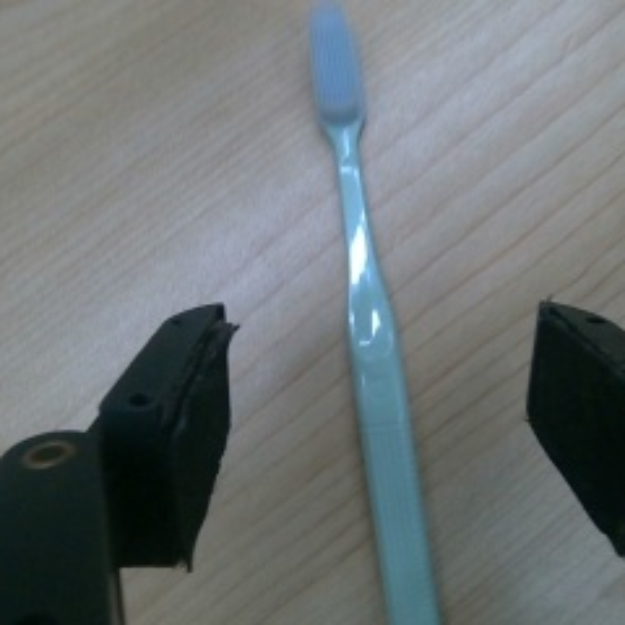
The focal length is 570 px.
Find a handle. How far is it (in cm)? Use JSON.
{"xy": [376, 378], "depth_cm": 14.3}
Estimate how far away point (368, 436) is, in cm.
14.3
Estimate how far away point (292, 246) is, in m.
0.15
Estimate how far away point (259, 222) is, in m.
0.15
